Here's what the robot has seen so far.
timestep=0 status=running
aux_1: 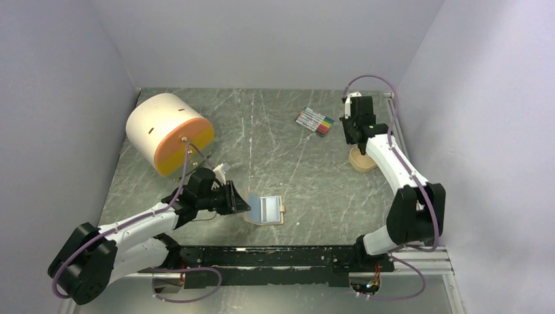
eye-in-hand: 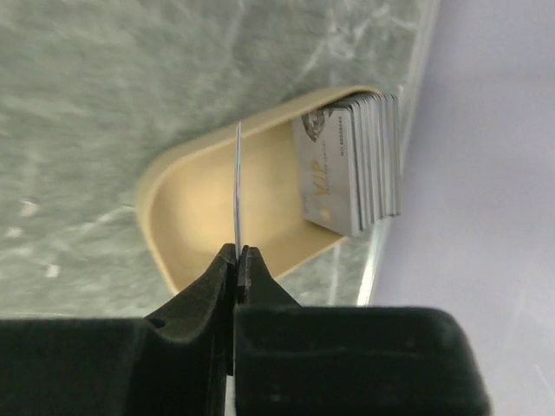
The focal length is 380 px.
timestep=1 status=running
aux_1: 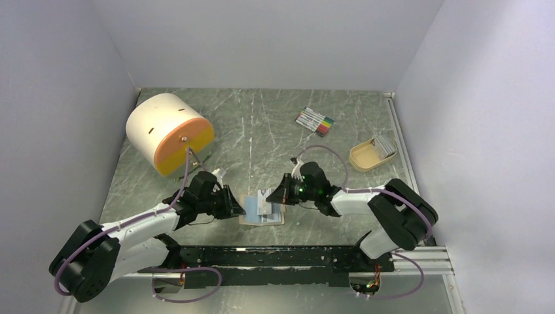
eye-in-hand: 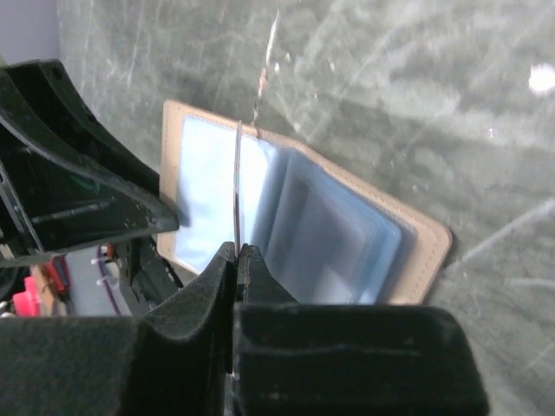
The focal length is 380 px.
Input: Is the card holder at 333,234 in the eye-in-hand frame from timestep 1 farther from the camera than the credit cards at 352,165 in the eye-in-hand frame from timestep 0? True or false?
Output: False
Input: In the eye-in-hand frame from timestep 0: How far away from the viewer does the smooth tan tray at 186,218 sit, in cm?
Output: Roughly 25.0 centimeters
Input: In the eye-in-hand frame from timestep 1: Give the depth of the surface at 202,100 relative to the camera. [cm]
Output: Roughly 24.3 centimeters
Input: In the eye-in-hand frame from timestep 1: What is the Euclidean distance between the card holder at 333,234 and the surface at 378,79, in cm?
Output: Roughly 6.1 centimeters
